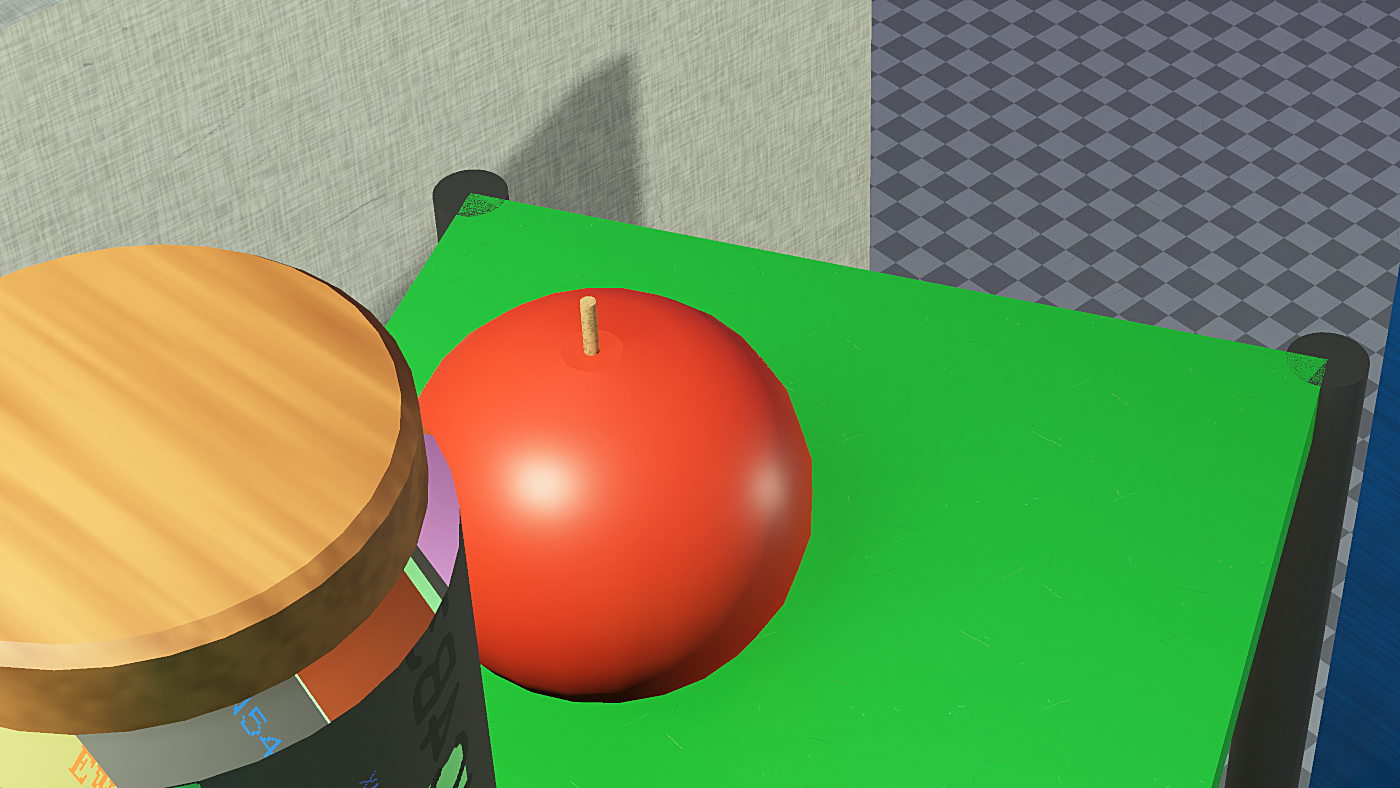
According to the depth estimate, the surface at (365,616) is 33.0cm from the camera.
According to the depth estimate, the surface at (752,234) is 129.1cm from the camera.
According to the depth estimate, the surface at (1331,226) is 285.8cm from the camera.
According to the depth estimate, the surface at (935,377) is 53.0cm from the camera.
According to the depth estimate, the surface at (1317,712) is 238.9cm from the camera.
